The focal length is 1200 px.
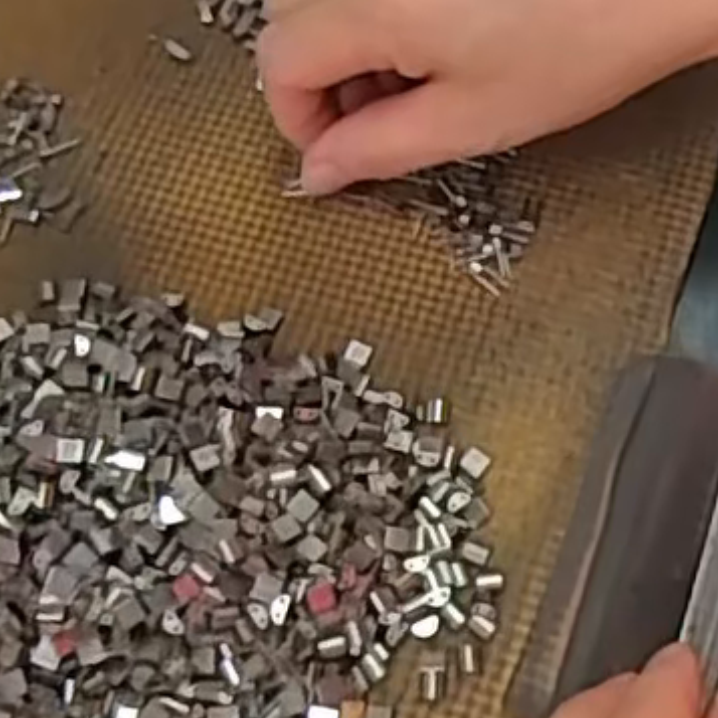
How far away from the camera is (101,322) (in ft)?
1.12

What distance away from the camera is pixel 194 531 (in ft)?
0.98

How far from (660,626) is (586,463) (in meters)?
0.05

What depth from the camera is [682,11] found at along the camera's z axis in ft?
0.94

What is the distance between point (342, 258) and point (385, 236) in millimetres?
14

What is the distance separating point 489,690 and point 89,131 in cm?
20.9

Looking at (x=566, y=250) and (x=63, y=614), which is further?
(x=566, y=250)

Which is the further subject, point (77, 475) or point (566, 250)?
point (566, 250)

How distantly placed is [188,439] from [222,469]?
0.01 meters

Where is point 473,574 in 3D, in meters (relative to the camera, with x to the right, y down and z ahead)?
(0.029, 0.054, 0.302)

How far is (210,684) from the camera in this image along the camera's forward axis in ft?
0.96

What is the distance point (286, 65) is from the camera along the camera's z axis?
1.039 feet

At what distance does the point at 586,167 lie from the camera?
1.147 feet

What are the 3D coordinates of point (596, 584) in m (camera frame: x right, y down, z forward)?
(0.060, 0.056, 0.298)

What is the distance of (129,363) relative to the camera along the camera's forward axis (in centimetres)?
32.5

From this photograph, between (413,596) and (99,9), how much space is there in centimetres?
22.4

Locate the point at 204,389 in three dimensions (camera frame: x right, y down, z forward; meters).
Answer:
(-0.039, 0.008, 0.312)

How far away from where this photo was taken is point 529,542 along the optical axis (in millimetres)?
306

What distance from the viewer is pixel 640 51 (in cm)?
29.3

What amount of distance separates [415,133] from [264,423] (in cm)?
8.6

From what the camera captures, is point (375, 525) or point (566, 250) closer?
point (375, 525)
